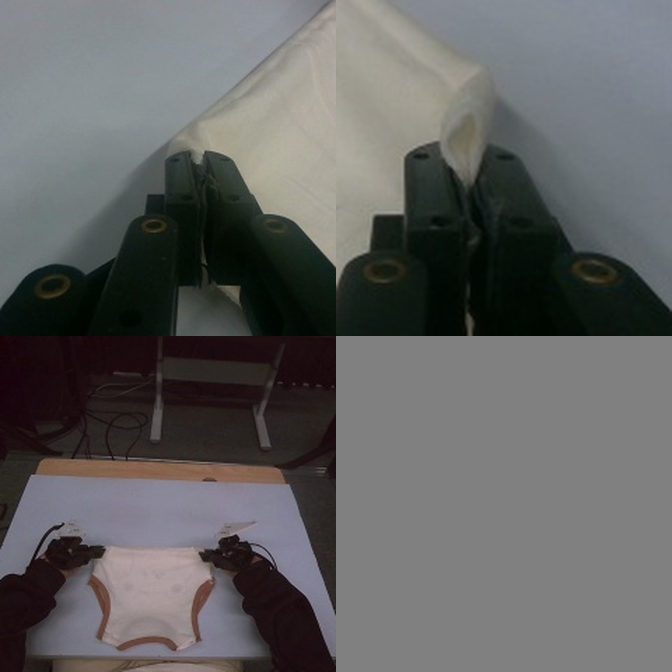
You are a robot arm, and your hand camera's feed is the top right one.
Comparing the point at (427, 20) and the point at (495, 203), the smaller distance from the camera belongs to the point at (495, 203).
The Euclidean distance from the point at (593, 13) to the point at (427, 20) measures 4.8 centimetres.
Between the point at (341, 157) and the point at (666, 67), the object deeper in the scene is the point at (666, 67).
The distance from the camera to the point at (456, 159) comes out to 9.7 centimetres.
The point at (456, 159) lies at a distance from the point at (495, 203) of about 1.7 centimetres.
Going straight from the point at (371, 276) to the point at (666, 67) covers 10.9 centimetres.
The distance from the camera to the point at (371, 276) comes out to 7.1 centimetres.
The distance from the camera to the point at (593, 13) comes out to 15.9 centimetres.
